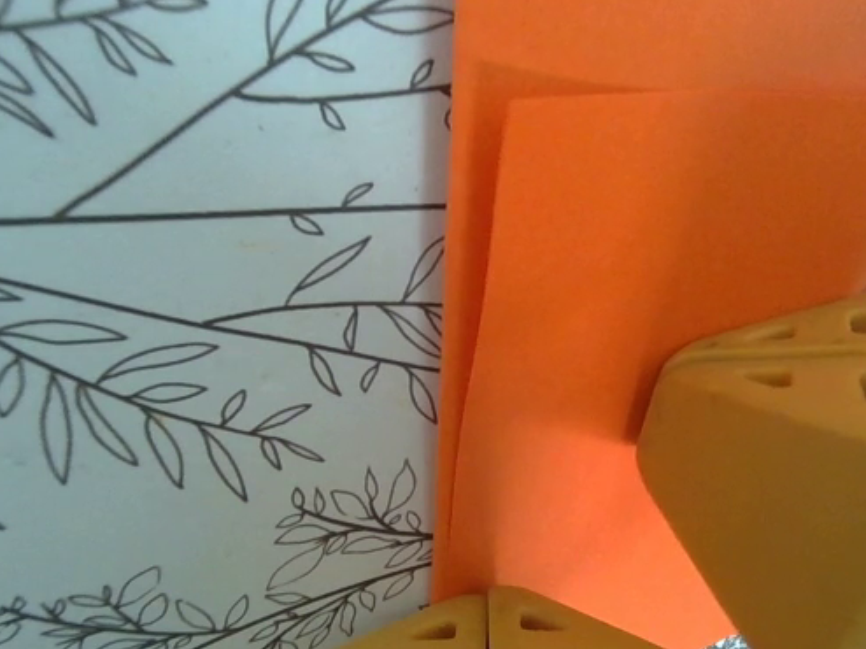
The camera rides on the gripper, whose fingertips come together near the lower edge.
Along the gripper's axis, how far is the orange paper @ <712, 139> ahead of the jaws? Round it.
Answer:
0.01 metres
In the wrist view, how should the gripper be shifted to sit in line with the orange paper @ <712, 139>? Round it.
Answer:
right by 0.02 metres / up by 0.06 metres
